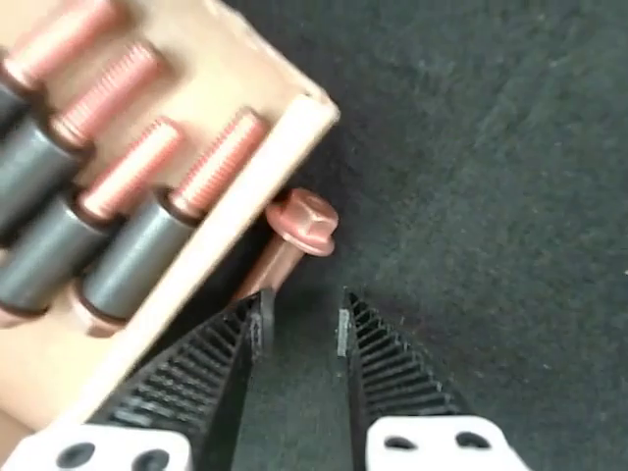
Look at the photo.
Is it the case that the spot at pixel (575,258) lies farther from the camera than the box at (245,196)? yes
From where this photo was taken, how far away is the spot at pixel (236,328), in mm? around 112 mm
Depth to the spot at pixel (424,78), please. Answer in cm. around 10.7 cm
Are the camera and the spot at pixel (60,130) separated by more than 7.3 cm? yes
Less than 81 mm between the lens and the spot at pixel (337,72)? no
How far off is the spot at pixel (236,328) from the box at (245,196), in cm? around 3.4 cm
